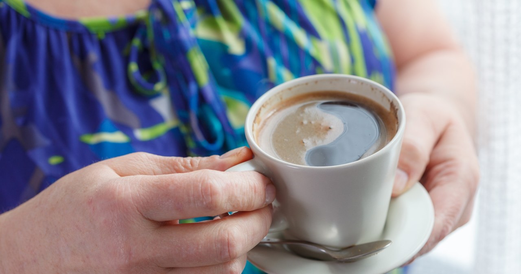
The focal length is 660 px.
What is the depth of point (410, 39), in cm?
52.7
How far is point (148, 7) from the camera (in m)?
0.43
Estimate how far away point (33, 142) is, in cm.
40.8
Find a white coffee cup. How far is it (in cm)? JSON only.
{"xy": [331, 186], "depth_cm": 31.3}
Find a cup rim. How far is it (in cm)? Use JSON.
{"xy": [322, 78], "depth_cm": 36.2}
